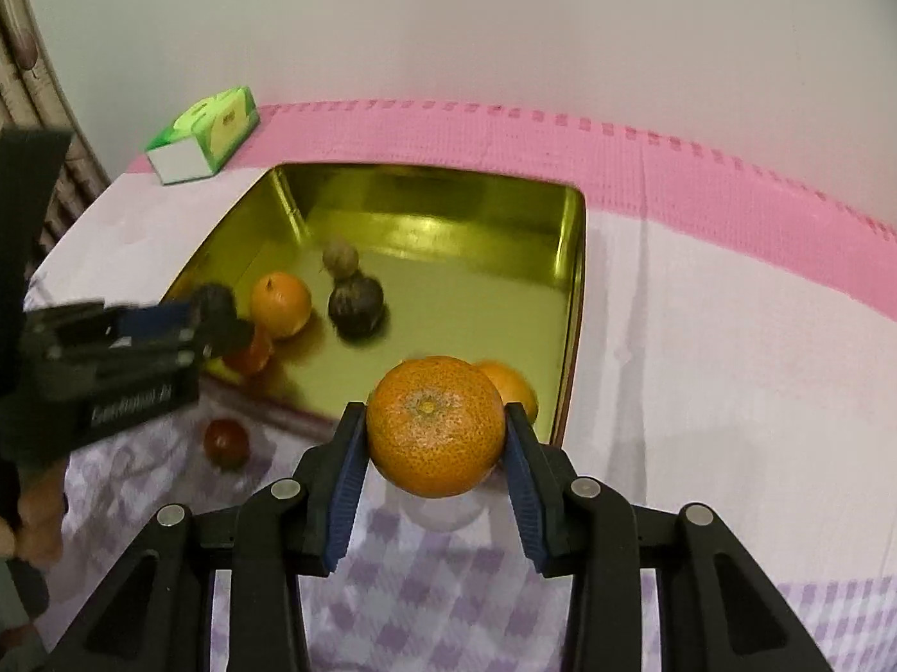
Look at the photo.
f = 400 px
the orange near (434, 419) how wide
Give it in cm. Just the number.
4
From the camera, how far is the dark fruit near (227, 442) in cm? Just the number.
18
What is the depth value of the orange near (434, 419) in cm? Just the number.
10
